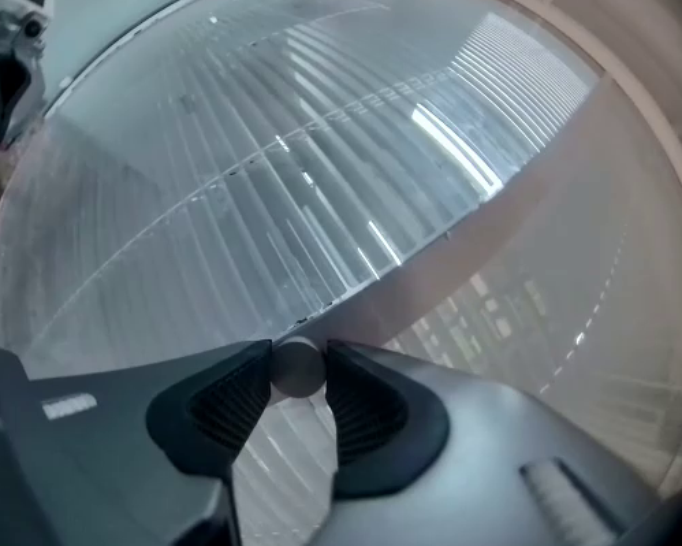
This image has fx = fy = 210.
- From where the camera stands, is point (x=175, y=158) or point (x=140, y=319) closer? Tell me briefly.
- Point (x=140, y=319) is nearer.
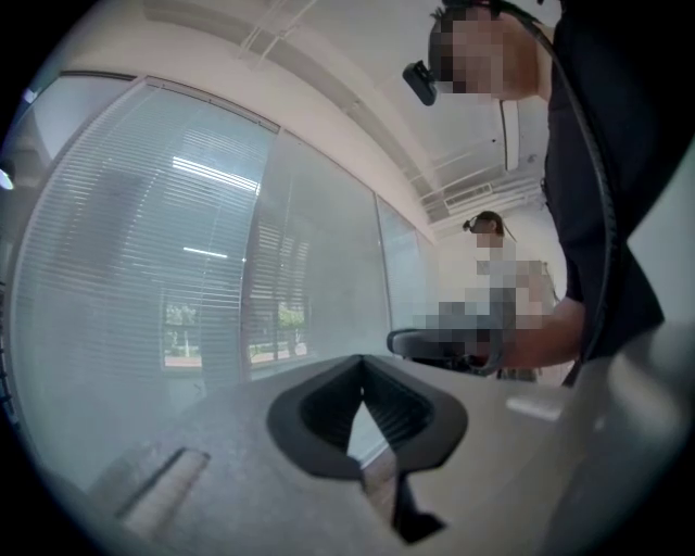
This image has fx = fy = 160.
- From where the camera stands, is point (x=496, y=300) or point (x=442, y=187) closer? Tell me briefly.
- Point (x=496, y=300) is nearer.
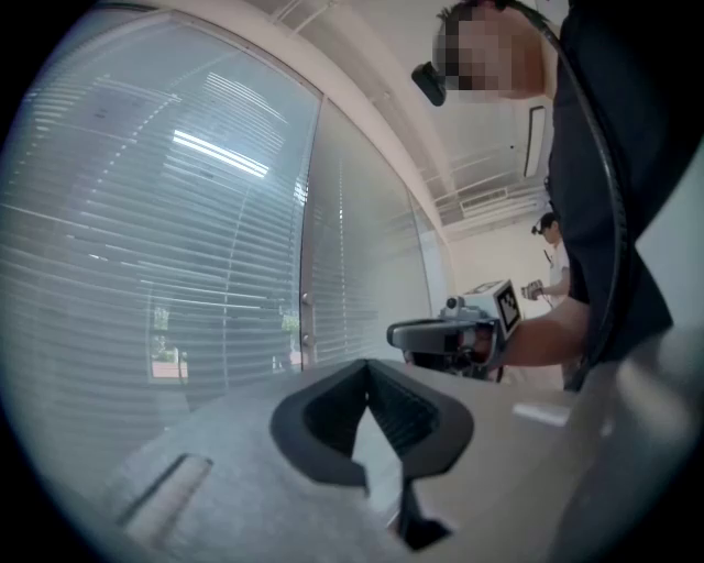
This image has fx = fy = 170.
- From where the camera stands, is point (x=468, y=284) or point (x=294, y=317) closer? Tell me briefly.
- Point (x=294, y=317) is nearer.
